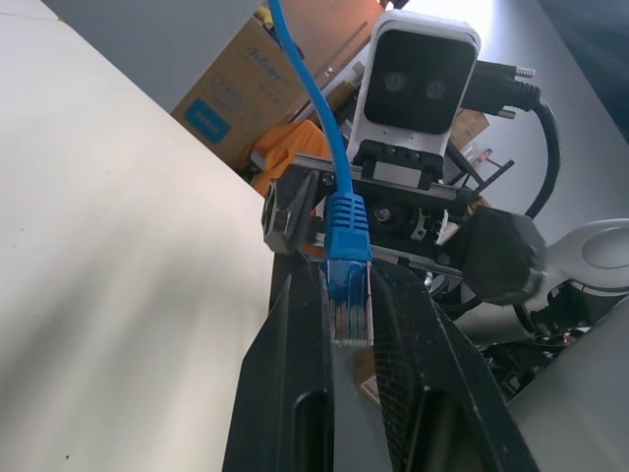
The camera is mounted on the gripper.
* **nearer item, pixel (322, 283) vs pixel (128, 238):** pixel (322, 283)
* **shallower of pixel (139, 249) and pixel (415, 215):** pixel (415, 215)
* **pixel (292, 307) distance to camera:** 76 mm
* **pixel (407, 14) depth (from camera):** 141 mm
